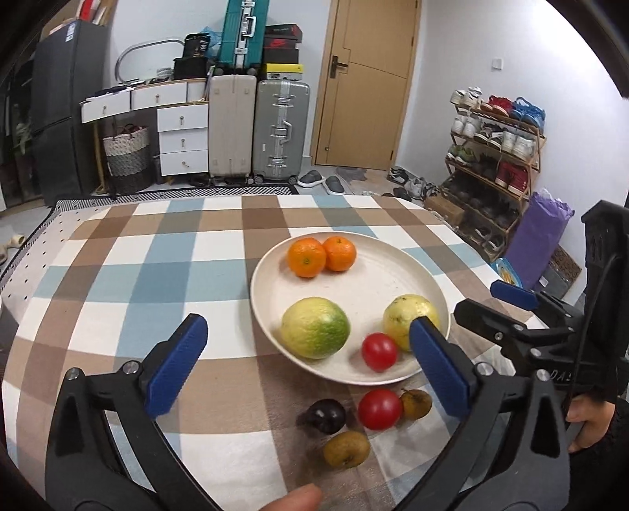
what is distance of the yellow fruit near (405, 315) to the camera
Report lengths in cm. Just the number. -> 21.5
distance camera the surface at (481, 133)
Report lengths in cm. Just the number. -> 132.4
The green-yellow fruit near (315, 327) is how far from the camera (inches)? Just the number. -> 7.6
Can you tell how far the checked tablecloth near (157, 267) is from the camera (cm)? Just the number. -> 29.5
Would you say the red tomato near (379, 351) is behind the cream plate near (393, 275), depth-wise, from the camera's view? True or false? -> false
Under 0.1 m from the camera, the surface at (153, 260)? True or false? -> false
